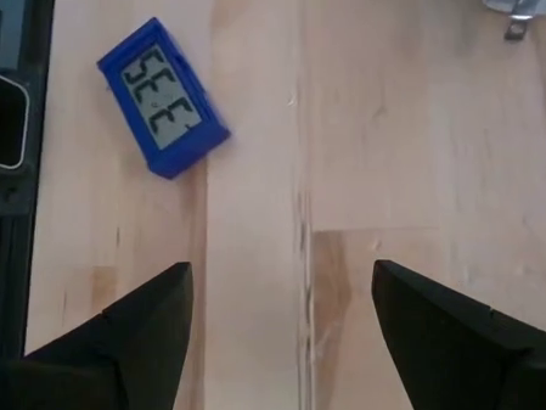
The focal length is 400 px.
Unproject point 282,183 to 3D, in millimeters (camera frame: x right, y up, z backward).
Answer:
(4, 9, -158)

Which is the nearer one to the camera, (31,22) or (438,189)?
(438,189)

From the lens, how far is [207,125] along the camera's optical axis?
0.516 feet

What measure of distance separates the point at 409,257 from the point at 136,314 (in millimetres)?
100

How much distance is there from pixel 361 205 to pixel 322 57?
2.46 inches

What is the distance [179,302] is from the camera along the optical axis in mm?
87

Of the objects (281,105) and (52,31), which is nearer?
(281,105)

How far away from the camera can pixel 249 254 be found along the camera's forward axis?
157 millimetres

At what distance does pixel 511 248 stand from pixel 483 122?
1.75 inches

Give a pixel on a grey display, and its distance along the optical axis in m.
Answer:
(162, 96), 0.166 m

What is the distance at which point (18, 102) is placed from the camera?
0.183 meters

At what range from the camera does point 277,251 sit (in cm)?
15.4

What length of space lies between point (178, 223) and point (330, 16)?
10.7cm

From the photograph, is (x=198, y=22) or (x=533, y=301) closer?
(x=533, y=301)

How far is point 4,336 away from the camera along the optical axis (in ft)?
0.601

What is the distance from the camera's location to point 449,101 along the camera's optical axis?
145mm

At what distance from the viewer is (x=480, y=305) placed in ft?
0.259

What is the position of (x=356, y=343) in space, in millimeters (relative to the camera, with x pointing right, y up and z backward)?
(30, -49, -141)
